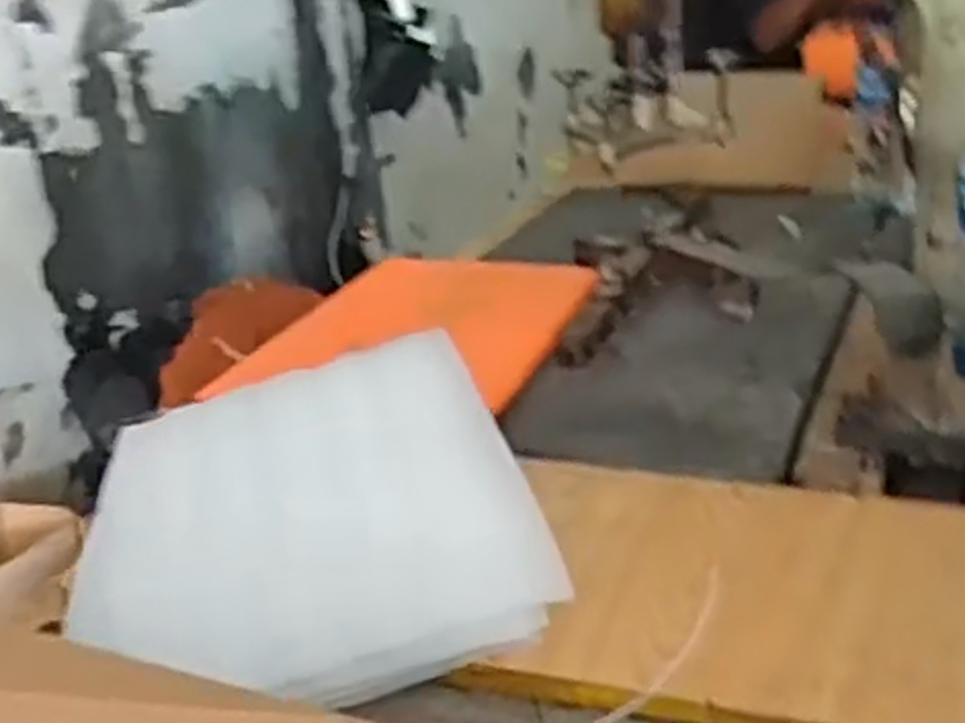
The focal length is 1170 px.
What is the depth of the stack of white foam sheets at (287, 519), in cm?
70.9
